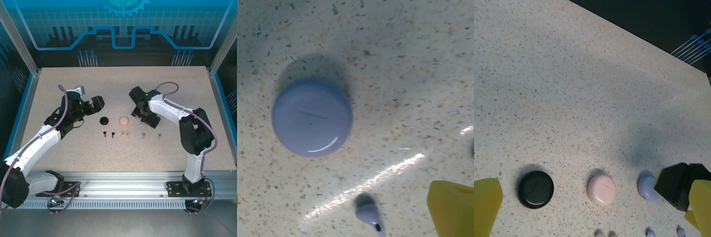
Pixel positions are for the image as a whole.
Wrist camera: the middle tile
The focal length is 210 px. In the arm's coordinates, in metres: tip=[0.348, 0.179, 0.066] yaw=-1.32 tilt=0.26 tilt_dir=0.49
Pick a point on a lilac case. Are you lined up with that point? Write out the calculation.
Lilac case: pixel (311, 116)
Going straight down, the gripper lands at: (335, 157)
Offset right in the picture ≈ -0.013 m
Offset up in the picture ≈ 0.026 m
Picture right, in the arm's axes = (cos(yaw), sin(yaw)) = (cos(-1.32), sin(-1.32)) = (0.248, -0.969)
Picture up, in the arm's axes = (-sin(yaw), cos(yaw)) = (0.969, 0.248)
Move = offset right × picture right + offset up × picture up = -0.013 × (0.248, -0.969) + 0.026 × (0.969, 0.248) = (0.022, 0.019) m
Target = tip + move = (0.348, 0.179) + (0.022, 0.019) = (0.370, 0.198) m
Distance to move = √(0.022² + 0.019²) = 0.029 m
Lined up (within 0.02 m)? 0.029 ≥ 0.02, so no
